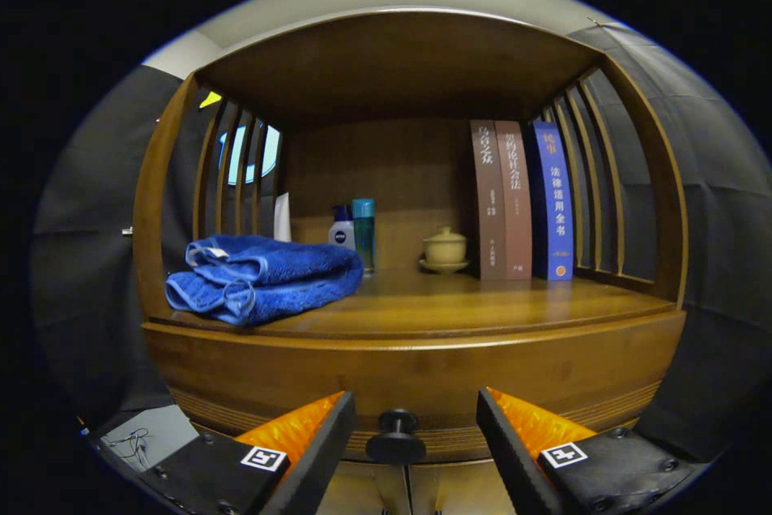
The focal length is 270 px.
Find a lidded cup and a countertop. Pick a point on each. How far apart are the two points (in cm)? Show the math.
Lidded cup: pixel (445, 249), depth: about 40.8 cm
Countertop: pixel (458, 303), depth: about 23.5 cm
Gap across the image: about 8.4 cm
Depth gap = 40.8 - 23.5 = 17.3 cm
Straight-line distance = sqrt(gap across the image^2 + depth gap^2) = sqrt(8.4^2 + 17.3^2) = 19.2 cm
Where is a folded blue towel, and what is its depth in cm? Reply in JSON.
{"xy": [264, 276], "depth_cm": 19.2}
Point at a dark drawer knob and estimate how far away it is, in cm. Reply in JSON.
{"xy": [395, 437], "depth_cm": 13.4}
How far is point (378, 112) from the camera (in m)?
0.415
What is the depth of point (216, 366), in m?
0.162
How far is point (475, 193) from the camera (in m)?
0.352
